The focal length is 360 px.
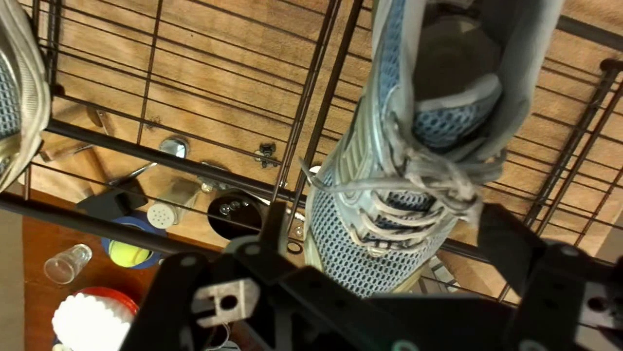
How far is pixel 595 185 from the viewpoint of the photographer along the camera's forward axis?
56.1 centimetres

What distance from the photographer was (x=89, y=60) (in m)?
0.540

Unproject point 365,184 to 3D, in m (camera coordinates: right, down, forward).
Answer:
(0.026, 0.004, 0.178)

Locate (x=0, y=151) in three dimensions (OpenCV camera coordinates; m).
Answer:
(-0.199, -0.016, 0.227)

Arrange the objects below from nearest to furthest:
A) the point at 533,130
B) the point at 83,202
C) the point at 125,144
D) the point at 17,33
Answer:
1. the point at 17,33
2. the point at 125,144
3. the point at 533,130
4. the point at 83,202

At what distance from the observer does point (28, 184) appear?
0.909 ft

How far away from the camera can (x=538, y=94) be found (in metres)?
0.525

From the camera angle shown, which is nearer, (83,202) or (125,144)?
(125,144)

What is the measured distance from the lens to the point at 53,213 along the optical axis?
29.0 cm

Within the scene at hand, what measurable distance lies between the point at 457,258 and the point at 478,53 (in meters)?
0.508

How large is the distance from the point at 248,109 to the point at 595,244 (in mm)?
612

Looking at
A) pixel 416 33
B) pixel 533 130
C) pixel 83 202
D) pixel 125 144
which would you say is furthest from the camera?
pixel 83 202

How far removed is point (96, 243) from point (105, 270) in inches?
2.19

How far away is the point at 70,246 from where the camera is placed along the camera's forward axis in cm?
66.0

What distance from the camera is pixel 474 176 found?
15.8 centimetres

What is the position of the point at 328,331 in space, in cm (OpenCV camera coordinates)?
(0.3, 3.4, 7.9)

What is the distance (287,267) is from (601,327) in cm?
10.3

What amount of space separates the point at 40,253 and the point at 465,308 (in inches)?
31.76

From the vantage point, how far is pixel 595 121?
0.527 metres

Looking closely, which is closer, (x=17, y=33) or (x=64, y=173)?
(x=17, y=33)

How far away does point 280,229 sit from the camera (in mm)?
131

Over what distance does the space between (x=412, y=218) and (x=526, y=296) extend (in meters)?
0.093

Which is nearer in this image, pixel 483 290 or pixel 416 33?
pixel 416 33
